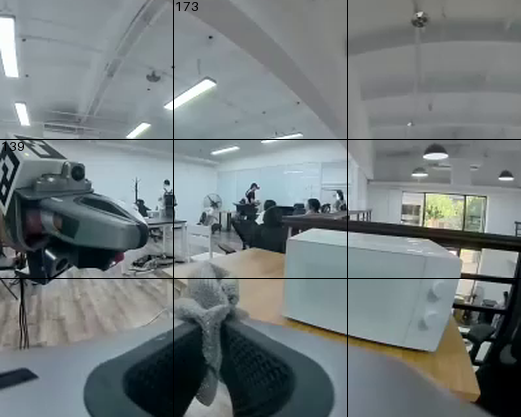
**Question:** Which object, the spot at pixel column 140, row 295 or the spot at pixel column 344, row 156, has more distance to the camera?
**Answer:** the spot at pixel column 344, row 156

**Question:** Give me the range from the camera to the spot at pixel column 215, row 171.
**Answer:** 7.09 m

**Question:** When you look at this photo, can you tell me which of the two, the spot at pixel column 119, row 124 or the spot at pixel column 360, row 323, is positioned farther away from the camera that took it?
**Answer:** the spot at pixel column 119, row 124

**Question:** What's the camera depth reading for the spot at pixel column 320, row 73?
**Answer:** 1.87 m

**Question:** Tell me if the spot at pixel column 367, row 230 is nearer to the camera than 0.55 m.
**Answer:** no

